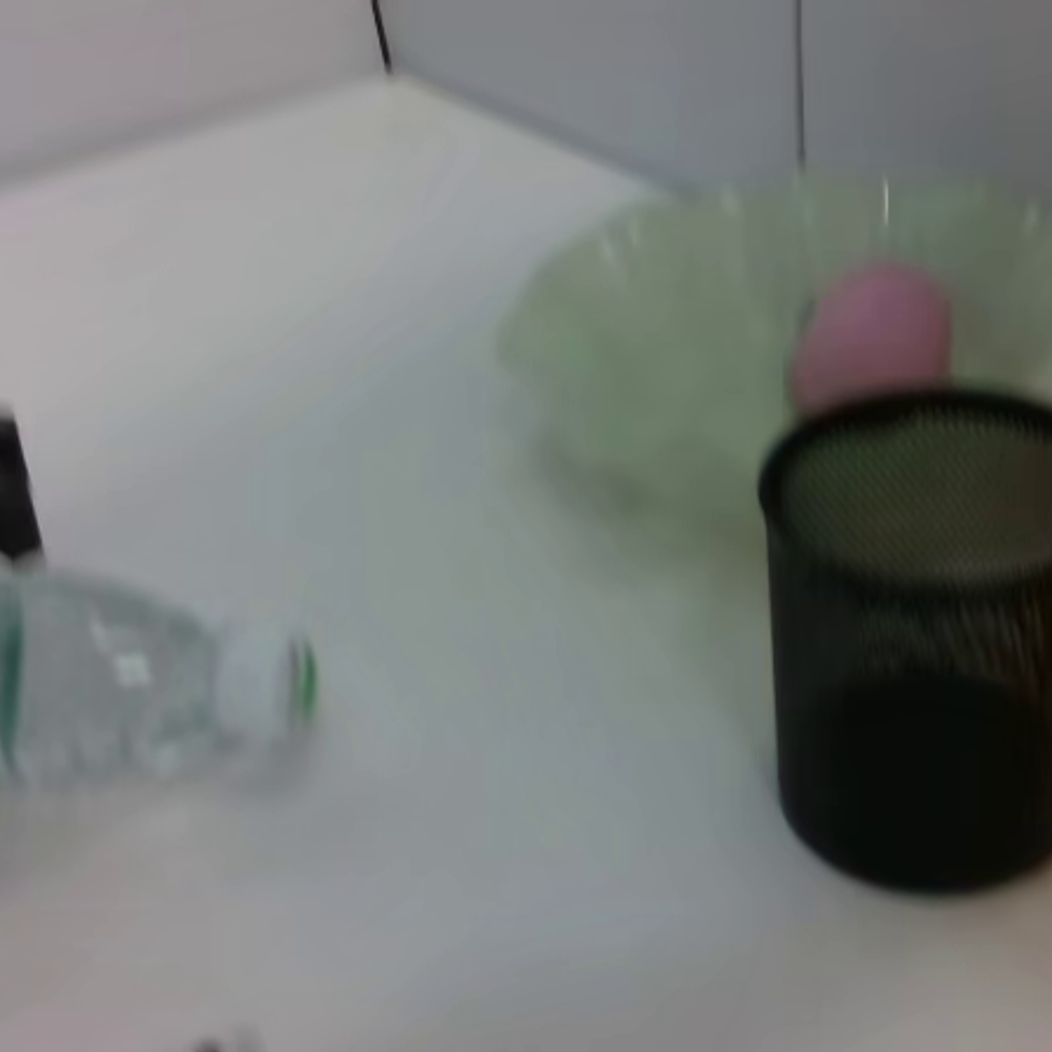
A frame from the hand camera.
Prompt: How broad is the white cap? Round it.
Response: 3 centimeters.

